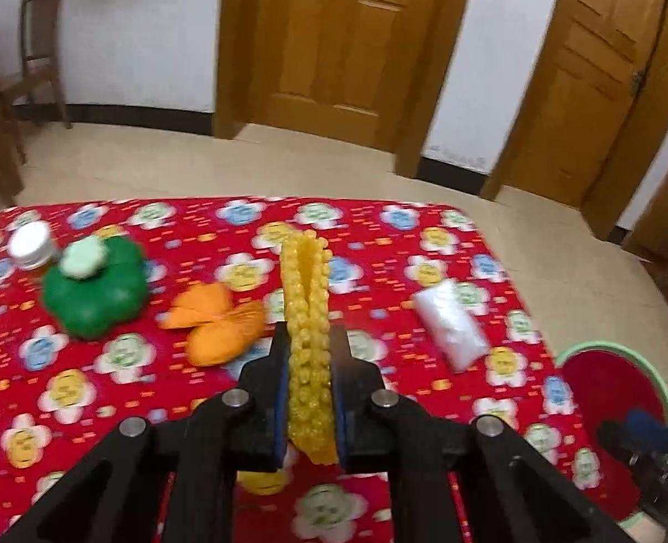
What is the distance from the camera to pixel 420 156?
4.745 ft

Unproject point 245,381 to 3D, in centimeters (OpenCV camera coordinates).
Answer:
(-2.3, 2.9, 8.5)

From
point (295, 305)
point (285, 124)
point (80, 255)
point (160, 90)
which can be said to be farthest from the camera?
point (285, 124)

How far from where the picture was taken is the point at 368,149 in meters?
1.64

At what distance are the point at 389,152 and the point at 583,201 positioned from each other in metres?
1.34

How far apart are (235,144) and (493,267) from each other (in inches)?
56.68

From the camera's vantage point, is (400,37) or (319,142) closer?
(400,37)

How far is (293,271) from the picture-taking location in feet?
0.43

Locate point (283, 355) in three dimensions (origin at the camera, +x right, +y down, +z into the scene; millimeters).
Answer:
(-15, 25, 98)

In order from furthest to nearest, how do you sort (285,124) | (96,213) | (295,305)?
(285,124) → (96,213) → (295,305)

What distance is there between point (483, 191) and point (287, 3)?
1.29 m

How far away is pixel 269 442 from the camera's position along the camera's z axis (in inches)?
2.59

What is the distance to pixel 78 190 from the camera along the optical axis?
1.09 m

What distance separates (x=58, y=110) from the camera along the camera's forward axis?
1.34 m

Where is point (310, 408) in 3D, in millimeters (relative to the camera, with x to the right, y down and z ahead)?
(-6, 41, 95)

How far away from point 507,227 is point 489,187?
0.22 m

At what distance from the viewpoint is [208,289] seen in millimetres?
231

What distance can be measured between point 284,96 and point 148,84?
0.70m

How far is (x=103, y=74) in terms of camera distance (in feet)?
4.03

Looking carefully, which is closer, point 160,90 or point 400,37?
point 400,37

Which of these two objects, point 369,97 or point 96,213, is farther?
point 369,97

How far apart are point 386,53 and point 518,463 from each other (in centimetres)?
161.7

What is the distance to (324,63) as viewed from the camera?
136.8 centimetres
